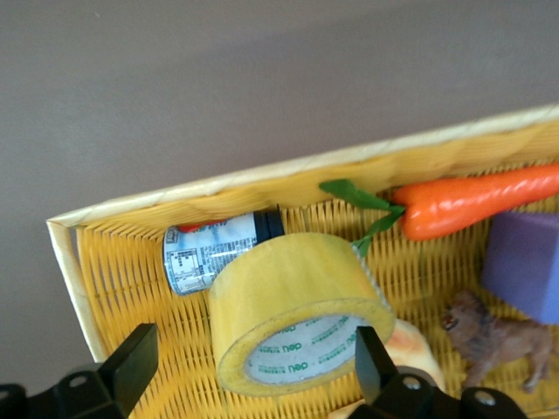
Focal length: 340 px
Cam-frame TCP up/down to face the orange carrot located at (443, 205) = Up.
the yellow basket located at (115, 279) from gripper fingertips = 4.3 inches.
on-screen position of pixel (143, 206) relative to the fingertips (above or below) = Above.
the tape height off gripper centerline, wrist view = Up: 0.5 inches.
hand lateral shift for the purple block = Right: 6.9 inches.
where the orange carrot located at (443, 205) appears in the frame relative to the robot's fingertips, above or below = Above.
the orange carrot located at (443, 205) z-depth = 8.7 inches.
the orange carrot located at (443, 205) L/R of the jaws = Right.
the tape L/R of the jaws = Right.
